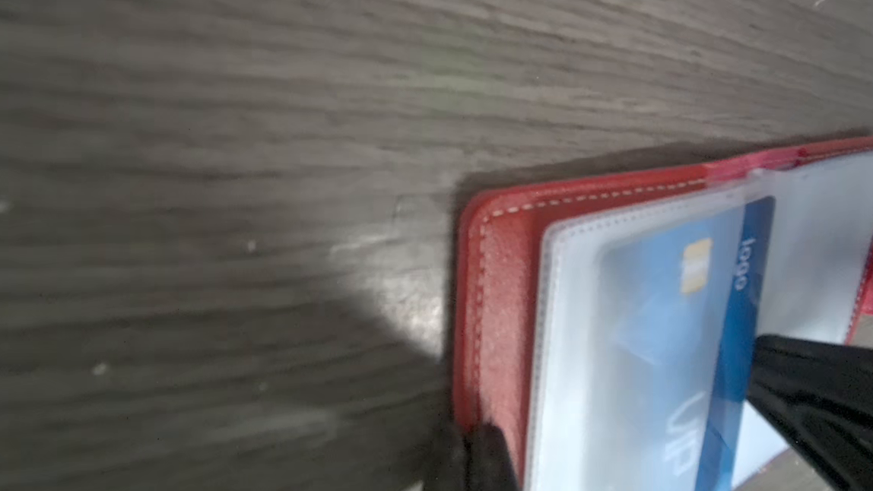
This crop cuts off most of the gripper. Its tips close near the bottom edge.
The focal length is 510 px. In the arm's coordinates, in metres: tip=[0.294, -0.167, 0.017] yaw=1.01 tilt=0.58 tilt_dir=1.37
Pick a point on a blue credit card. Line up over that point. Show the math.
Blue credit card: at (655, 365)
Where the gripper would land: (450, 463)
Error right in the image: about 0.044 m
Error up in the image: about 0.010 m
Image right, in the arm's axes = (cos(yaw), sin(yaw)) = (cos(1.01), sin(1.01)) = (0.532, 0.847)
Image up, in the arm's axes = (-sin(yaw), cos(yaw)) = (-0.847, 0.532)
Move = error right * image right + error up * image up = 0.044 * (0.532, 0.847) + 0.010 * (-0.847, 0.532) = (0.015, 0.043) m
New position = tip + move = (0.294, -0.167) + (0.015, 0.043) = (0.309, -0.124) m
Length of the move = sqrt(0.015^2 + 0.043^2) = 0.046 m
Already lined up (within 0.02 m)? 0.046 >= 0.02, so no
